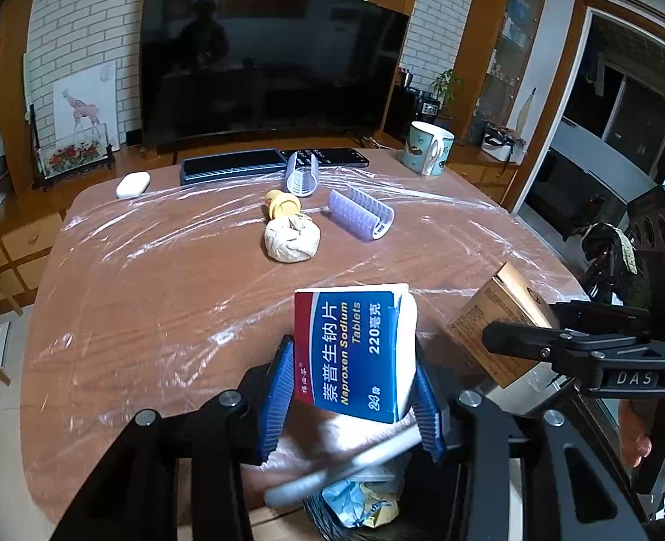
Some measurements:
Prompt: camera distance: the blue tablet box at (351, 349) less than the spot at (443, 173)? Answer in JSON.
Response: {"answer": true}

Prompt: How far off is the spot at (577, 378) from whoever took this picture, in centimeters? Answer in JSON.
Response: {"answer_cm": 8.8}

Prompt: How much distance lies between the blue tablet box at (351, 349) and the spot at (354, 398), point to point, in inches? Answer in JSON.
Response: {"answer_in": 0.7}

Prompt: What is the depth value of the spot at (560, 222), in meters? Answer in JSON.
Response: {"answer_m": 2.293}

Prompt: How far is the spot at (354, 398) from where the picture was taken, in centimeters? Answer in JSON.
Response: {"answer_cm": 8.9}

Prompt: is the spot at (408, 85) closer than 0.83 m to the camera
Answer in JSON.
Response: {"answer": false}

